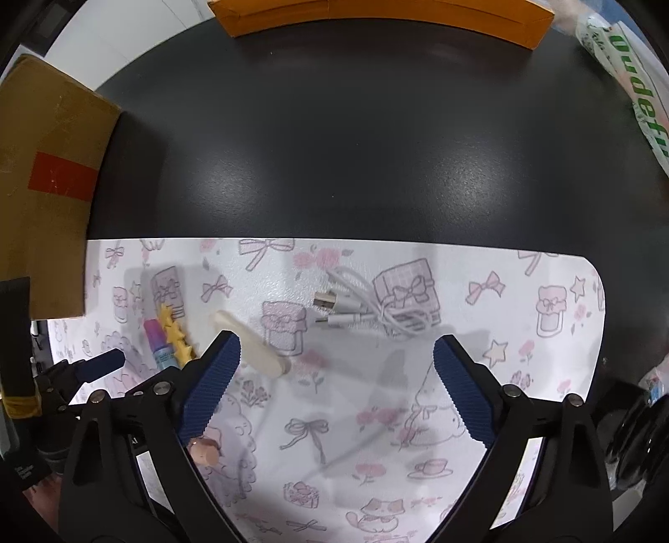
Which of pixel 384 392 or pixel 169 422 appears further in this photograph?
pixel 384 392

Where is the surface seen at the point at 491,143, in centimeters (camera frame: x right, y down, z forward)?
(11.3, -8.8, 14.8)

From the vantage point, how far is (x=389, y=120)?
0.527 feet

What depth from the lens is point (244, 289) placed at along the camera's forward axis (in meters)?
0.171

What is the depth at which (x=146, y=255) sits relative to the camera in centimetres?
19.0

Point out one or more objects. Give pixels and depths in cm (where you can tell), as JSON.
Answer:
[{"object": "orange box", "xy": [376, 12]}, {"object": "pink-patterned mat", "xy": [334, 417], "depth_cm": 15.7}, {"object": "dark table", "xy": [334, 146], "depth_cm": 16.6}]

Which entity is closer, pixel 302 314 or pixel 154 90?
pixel 302 314

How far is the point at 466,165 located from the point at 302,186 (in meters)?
0.114

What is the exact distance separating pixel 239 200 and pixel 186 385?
138 millimetres

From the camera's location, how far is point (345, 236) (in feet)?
0.530

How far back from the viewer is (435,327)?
0.491 feet

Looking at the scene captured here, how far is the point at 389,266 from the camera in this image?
0.156 meters

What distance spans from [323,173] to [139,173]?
20.2 cm

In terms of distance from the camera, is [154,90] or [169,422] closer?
[169,422]

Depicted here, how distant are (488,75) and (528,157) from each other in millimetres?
85

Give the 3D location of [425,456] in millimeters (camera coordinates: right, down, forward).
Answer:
(67, 143, 144)

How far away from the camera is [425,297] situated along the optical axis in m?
0.152

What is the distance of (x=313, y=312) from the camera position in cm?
16.2
